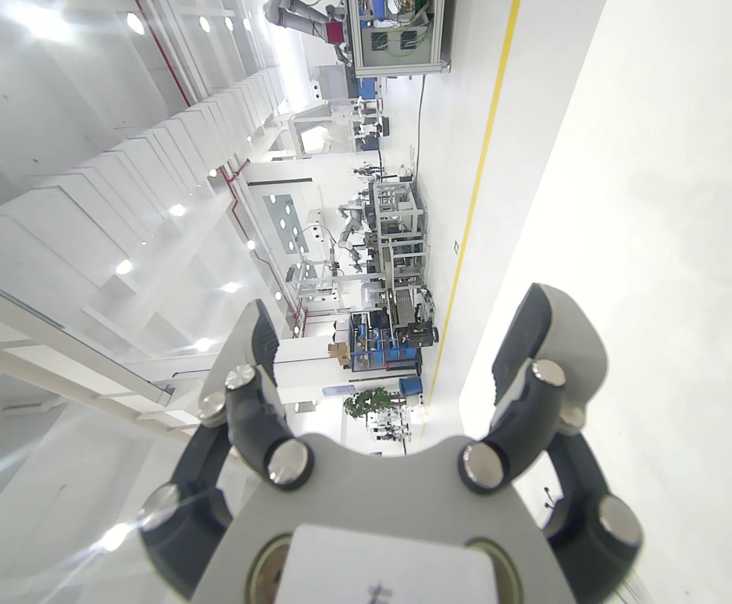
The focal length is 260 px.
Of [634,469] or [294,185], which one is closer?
[634,469]

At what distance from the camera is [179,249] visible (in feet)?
13.512

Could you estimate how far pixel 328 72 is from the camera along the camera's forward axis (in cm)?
541.5

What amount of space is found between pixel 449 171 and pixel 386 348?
3832mm

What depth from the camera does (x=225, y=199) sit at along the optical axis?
5.028m

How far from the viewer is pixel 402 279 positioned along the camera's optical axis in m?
4.937

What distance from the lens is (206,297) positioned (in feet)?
17.477

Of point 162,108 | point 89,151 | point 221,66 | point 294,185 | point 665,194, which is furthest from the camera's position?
point 294,185

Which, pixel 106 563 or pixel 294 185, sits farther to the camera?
pixel 294 185

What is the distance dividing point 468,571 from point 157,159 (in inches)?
197.09

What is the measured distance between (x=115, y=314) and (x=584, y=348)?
5396mm

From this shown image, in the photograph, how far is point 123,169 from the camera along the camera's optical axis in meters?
3.139

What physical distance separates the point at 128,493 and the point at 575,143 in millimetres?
6999

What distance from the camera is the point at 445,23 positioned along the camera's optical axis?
243.5cm

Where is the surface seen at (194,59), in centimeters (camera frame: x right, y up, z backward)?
(-329.5, 380.7, -433.6)

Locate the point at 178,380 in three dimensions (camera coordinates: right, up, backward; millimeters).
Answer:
(-4248, -1978, -5166)

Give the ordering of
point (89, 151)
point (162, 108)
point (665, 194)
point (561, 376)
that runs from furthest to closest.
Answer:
point (162, 108) → point (89, 151) → point (665, 194) → point (561, 376)

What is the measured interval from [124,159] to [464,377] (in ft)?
16.040

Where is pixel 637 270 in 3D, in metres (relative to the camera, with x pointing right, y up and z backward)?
(0.221, 0.010, -0.225)

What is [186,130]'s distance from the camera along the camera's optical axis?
3840 mm

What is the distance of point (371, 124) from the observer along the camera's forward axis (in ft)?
19.792

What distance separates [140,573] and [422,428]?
5.073m
